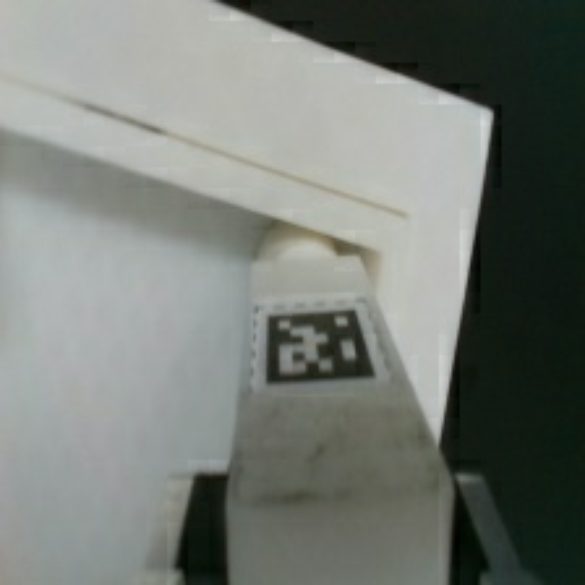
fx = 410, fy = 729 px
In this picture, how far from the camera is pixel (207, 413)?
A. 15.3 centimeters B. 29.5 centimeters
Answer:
A
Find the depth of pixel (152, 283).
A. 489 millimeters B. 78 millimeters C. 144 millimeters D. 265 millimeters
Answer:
C
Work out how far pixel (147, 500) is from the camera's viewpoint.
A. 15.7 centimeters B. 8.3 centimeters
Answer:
A
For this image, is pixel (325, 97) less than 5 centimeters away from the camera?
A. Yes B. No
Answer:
B
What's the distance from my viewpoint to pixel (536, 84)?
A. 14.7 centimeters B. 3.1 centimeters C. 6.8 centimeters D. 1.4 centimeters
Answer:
A
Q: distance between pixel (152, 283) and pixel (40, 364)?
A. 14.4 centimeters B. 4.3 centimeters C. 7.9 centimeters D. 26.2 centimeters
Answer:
B
